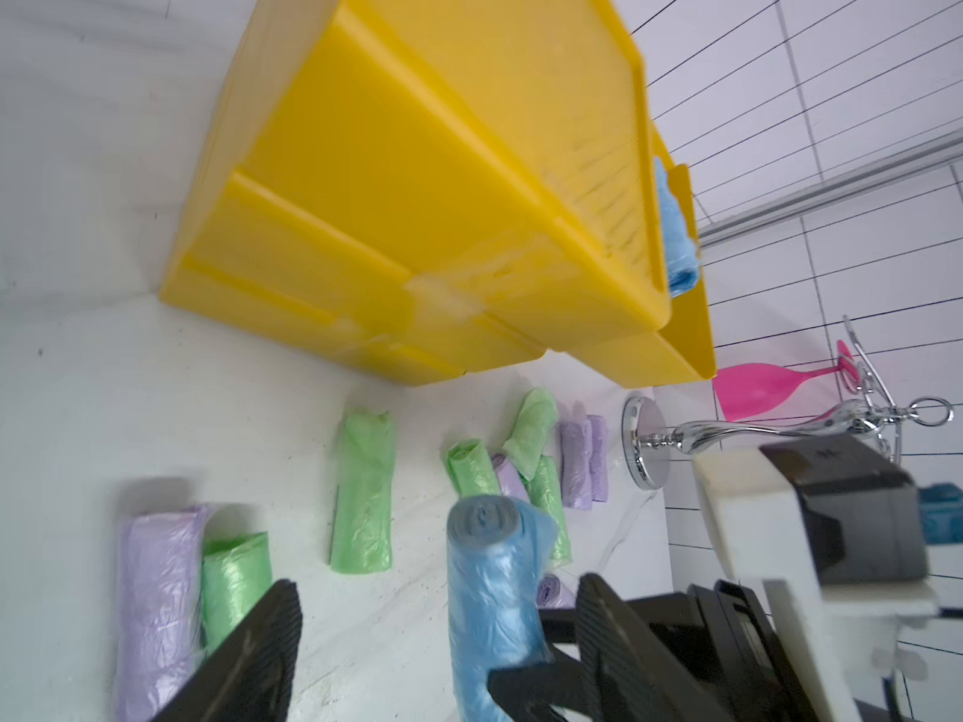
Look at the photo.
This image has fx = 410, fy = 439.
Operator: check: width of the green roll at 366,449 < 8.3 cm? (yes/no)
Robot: yes
